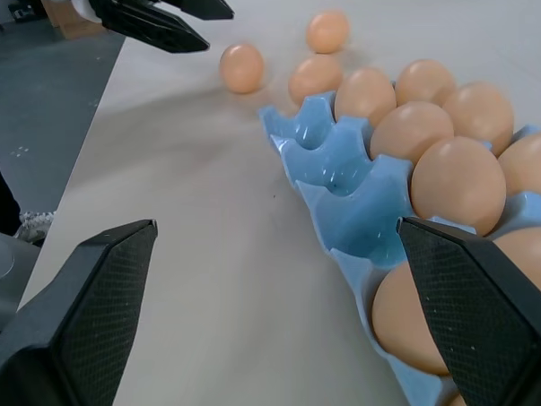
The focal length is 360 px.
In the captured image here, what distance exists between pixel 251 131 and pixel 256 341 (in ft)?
0.56

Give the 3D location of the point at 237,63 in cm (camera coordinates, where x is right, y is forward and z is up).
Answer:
(-2.9, 30.2, 12.1)

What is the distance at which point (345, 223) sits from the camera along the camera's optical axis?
185 mm

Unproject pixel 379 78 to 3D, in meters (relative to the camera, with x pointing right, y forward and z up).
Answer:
(0.073, 0.236, 0.083)

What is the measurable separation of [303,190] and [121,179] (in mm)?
140

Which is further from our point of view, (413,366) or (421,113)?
(421,113)

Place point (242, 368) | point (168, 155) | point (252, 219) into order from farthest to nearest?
point (168, 155) > point (252, 219) > point (242, 368)

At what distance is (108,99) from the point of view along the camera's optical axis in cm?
33.1

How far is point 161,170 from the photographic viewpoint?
25.1cm

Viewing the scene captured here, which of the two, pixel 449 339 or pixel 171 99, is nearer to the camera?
pixel 449 339

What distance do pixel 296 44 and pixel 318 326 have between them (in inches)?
13.00

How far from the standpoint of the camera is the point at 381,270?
15.0 centimetres

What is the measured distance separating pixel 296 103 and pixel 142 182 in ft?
0.46

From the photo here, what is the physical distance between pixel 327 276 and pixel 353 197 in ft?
0.14

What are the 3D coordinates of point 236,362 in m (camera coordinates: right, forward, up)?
(-0.015, 0.153, -0.070)

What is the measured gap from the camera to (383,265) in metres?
0.17

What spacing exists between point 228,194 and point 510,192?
15.6cm

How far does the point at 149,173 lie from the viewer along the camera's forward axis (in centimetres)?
24.9

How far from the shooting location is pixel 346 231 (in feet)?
0.61

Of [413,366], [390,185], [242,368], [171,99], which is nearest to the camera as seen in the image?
[413,366]

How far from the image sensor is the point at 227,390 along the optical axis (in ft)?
0.48

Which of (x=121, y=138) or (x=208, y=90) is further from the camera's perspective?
(x=208, y=90)

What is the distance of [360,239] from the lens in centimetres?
18.5
